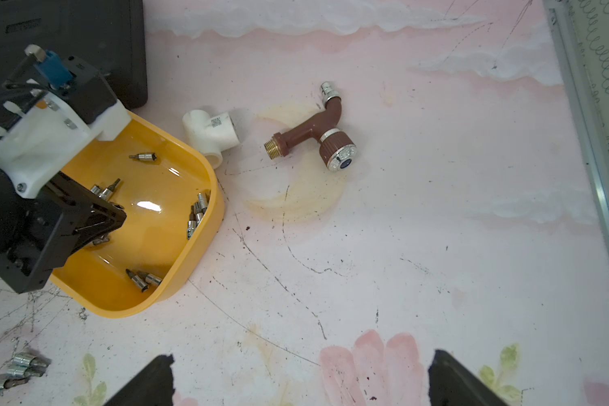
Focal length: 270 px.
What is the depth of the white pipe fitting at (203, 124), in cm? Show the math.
Physical size ≈ 6.0 cm
Endpoints: (190, 111), (228, 148)
Size in pixels = √((228 − 190)² + (148 − 111)²) = 53 px
Distance from the camera = focal length × physical size ÷ size in pixels = 270 × 6.0 ÷ 53 = 30.6 cm
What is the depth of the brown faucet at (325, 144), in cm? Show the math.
Physical size ≈ 7.2 cm
Endpoints: (302, 122), (347, 166)
Size in pixels = √((347 − 302)² + (166 − 122)²) = 63 px
Distance from the camera = focal length × physical size ÷ size in pixels = 270 × 7.2 ÷ 63 = 30.9 cm
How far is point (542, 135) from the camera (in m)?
0.33
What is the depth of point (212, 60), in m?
0.38
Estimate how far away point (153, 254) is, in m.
0.31
